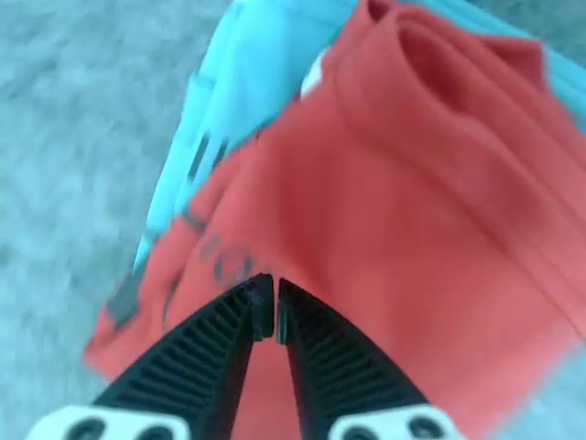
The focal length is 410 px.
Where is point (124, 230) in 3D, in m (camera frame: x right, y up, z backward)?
(-0.066, -0.006, -0.165)

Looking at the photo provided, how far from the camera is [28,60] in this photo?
0.141 meters

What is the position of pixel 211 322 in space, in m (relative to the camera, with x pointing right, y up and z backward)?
(-0.020, -0.027, -0.107)

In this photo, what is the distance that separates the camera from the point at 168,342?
0.097 metres

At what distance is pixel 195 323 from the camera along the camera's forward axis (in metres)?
0.105

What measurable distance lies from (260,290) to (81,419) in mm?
59

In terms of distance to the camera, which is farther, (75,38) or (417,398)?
(75,38)

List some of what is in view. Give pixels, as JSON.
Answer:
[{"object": "red shirt", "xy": [394, 210]}, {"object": "teal shirt", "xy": [246, 83]}]

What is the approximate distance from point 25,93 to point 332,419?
0.478 feet

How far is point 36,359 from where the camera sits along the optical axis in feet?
0.630

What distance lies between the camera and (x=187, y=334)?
10.1 centimetres

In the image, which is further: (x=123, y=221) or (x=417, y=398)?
(x=123, y=221)

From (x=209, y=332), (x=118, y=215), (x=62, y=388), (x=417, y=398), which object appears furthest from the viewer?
(x=62, y=388)

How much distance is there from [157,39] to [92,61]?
2.4 centimetres

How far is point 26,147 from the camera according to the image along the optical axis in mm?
153

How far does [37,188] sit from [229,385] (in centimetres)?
11.6

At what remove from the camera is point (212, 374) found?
0.296 ft

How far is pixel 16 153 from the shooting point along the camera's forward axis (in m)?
0.154
